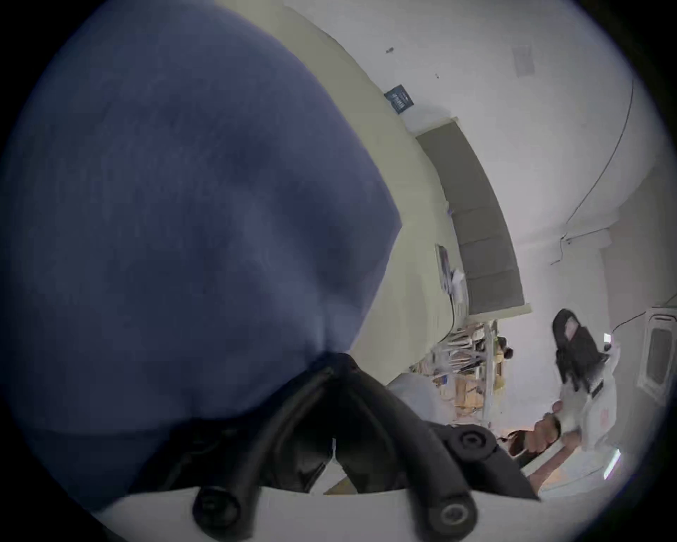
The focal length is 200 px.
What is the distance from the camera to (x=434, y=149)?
92.6 cm

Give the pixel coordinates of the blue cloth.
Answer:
(191, 220)

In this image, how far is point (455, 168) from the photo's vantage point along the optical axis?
0.85m

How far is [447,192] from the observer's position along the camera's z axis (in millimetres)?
871
